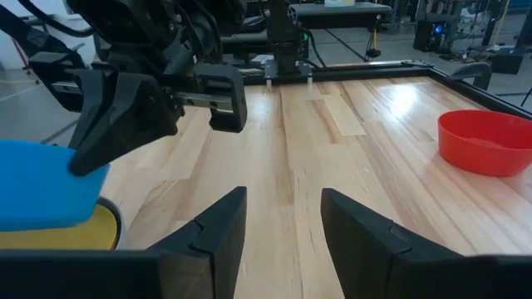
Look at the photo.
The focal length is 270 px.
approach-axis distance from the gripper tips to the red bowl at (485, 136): 278 millimeters.
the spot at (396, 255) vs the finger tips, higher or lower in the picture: Lower.
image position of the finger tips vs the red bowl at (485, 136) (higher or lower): Lower.
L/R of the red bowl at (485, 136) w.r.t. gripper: Right.
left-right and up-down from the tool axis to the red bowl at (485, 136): Right: 314 millimeters, then down: 62 millimeters.
